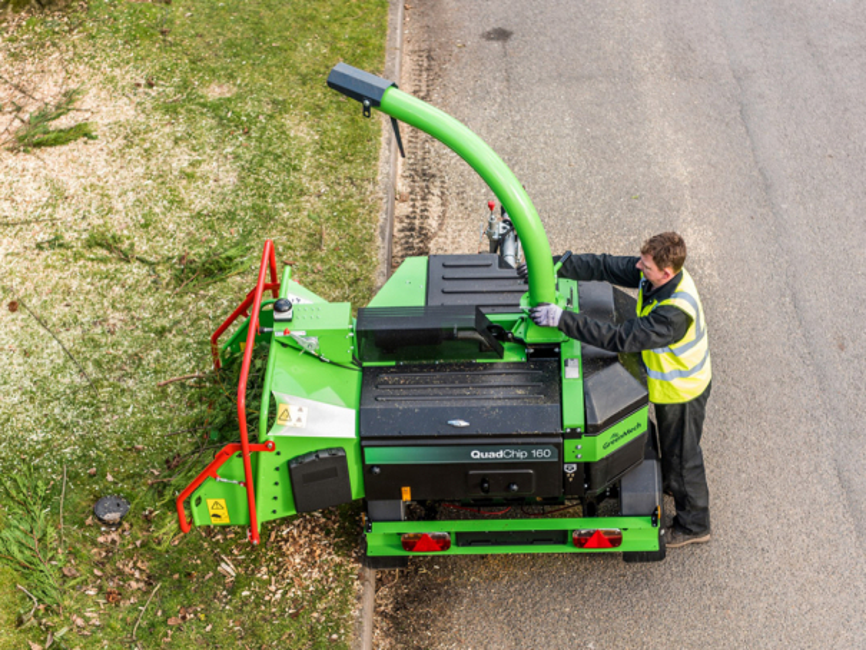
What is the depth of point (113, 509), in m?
5.461
